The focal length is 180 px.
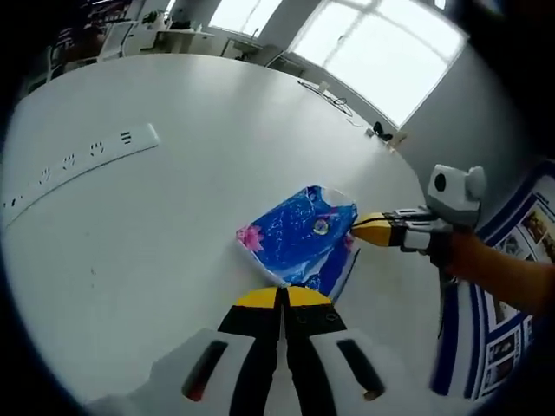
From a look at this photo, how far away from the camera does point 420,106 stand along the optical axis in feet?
4.209

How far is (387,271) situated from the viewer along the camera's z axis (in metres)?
0.234

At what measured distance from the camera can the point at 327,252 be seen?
0.157 metres

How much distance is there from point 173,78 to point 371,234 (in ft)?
1.614

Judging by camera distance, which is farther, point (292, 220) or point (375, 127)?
point (375, 127)

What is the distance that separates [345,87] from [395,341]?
2250 mm

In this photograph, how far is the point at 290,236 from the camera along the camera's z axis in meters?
0.162

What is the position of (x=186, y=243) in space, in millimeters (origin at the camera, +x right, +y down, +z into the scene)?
(-77, 30, 130)

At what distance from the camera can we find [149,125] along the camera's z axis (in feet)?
0.584

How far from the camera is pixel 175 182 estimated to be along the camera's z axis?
0.156 meters

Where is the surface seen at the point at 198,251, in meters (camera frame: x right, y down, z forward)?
(-0.067, 0.036, 0.131)

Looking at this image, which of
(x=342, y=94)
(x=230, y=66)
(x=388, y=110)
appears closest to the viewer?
(x=230, y=66)

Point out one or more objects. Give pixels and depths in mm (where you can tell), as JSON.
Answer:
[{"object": "blue plastic pack", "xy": [299, 240], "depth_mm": 161}, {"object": "white bench", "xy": [156, 217], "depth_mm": 127}, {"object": "white power strip", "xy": [78, 165]}]

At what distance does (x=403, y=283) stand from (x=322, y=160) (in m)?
0.272

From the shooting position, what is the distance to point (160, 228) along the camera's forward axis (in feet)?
0.407

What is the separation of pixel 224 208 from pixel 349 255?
14.8 cm

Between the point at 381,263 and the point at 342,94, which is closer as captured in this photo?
the point at 381,263

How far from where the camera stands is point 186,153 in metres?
0.184
